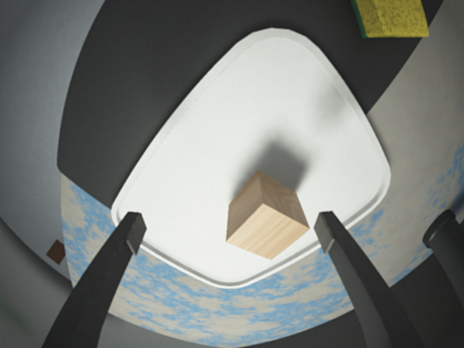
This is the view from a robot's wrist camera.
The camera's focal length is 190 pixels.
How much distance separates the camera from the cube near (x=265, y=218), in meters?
0.129 m.
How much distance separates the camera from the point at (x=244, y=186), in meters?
0.170 m.
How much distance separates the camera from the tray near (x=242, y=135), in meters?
0.148 m.
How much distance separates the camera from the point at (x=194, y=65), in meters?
0.125 m.
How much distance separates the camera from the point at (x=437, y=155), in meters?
0.146 m.
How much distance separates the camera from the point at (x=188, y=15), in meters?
0.105 m.
